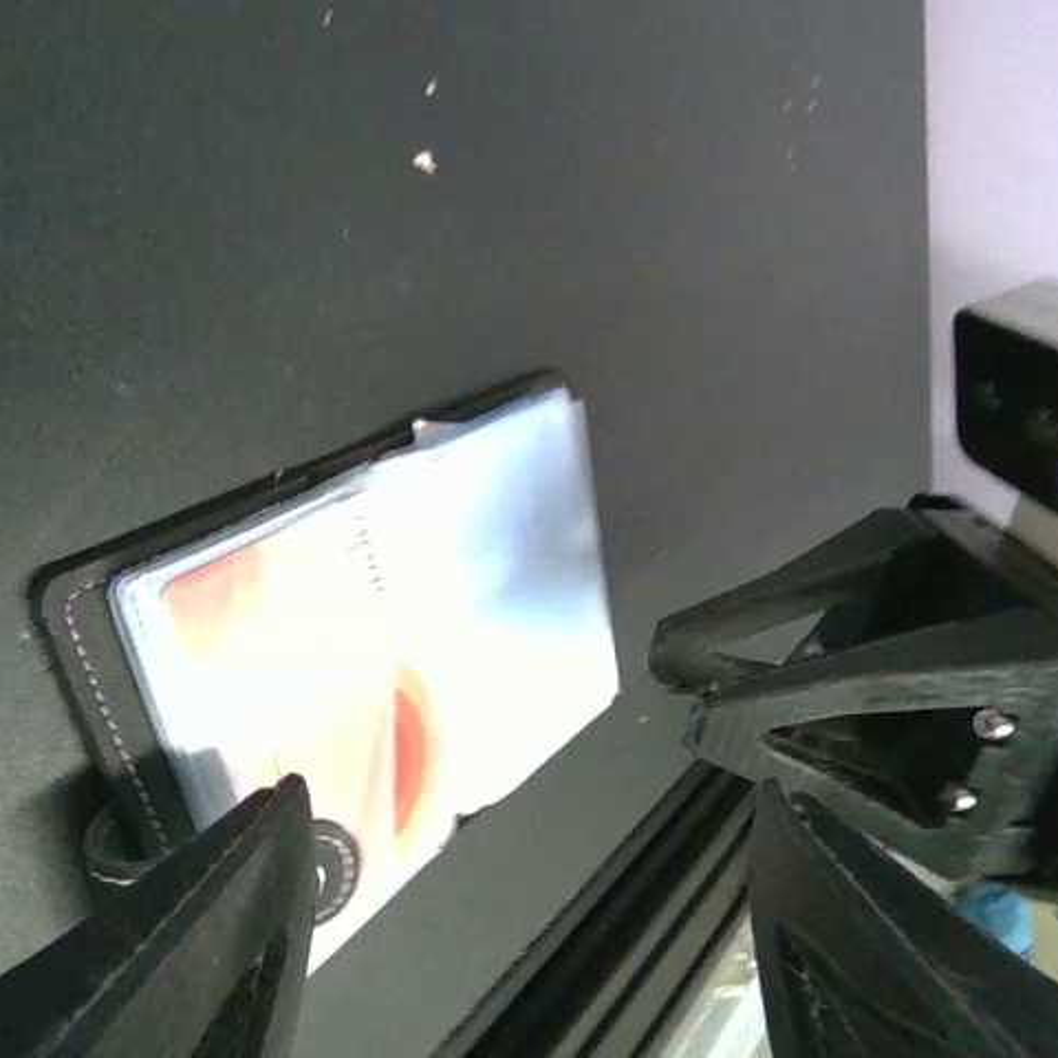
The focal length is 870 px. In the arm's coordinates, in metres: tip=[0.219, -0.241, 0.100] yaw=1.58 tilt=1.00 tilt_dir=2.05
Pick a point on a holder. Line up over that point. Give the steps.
Holder: pixel (373, 629)
Where the gripper would land: (114, 708)
Error right in the image ≈ 0.055 m
Error up in the image ≈ 0.007 m
Image right, in the arm's axes = (cos(yaw), sin(yaw)) = (cos(1.58), sin(1.58)) = (-0.009, 1.000)
Image up, in the arm's axes = (-sin(yaw), cos(yaw)) = (-1.000, -0.009)
Move = error right * image right + error up * image up = 0.055 * (-0.009, 1.000) + 0.007 * (-1.000, -0.009) = (-0.007, 0.055) m
Goal = tip + move = (0.219, -0.241) + (-0.007, 0.055) = (0.212, -0.186) m
Length of the move = sqrt((-0.007)^2 + 0.055^2) = 0.055 m
Lined up before moving (within 0.02 m)? 0.055 >= 0.02, so no
